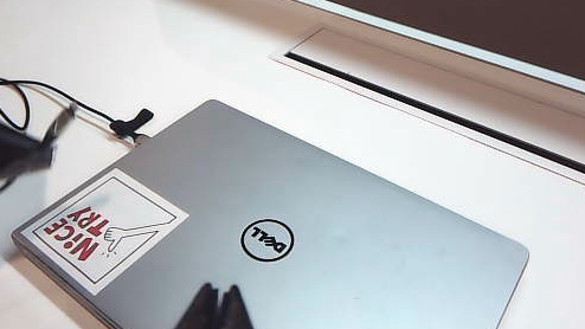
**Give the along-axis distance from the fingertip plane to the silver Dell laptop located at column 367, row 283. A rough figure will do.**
19 cm

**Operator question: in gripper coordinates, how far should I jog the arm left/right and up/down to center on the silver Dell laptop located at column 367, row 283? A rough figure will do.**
7 cm right, 23 cm down

